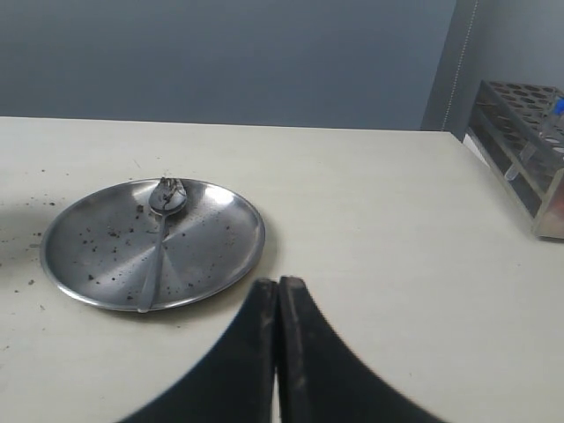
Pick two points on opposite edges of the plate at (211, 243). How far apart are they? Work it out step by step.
True size ≈ 19.7 cm
Edges: (41, 263), (264, 226)
Size in pixels = √((264 − 41)² + (263 − 226)²) = 226 px
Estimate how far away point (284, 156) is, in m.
0.60
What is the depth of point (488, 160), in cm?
60.4
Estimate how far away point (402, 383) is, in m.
0.32
